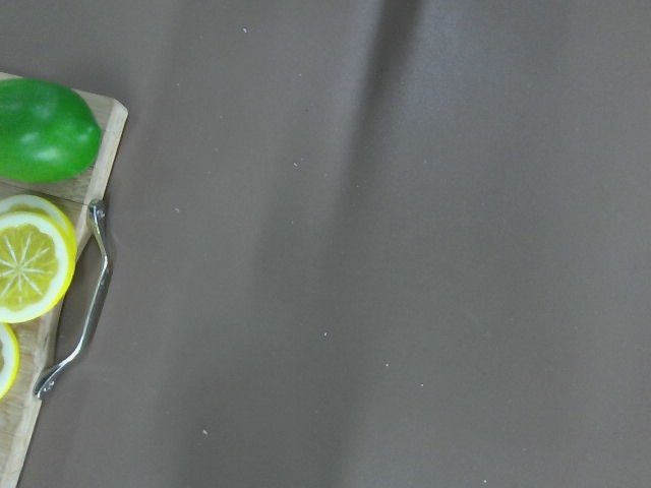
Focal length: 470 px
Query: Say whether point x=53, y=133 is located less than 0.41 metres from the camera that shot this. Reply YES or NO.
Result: YES.
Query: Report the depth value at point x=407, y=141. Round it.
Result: 0.28 metres.
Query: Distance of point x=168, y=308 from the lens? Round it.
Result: 0.28 metres.
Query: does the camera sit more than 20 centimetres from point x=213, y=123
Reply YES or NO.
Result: YES.
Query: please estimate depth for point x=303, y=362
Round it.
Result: 0.27 metres.
